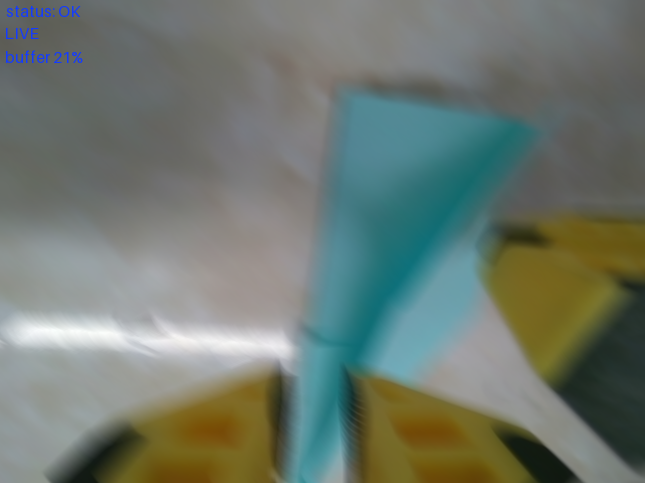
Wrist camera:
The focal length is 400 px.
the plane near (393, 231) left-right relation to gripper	Right
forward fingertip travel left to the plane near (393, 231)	8.8 centimetres
